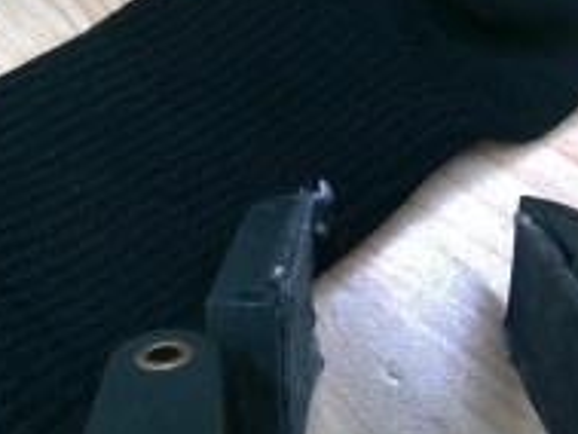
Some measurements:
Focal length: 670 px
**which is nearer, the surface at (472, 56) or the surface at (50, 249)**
the surface at (50, 249)

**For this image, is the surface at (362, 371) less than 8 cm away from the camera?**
no

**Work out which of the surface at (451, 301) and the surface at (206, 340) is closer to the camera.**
the surface at (206, 340)

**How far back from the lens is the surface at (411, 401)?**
about 10.1 cm

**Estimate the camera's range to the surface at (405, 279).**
about 11.2 cm

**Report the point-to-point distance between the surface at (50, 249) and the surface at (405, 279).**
about 5.7 cm

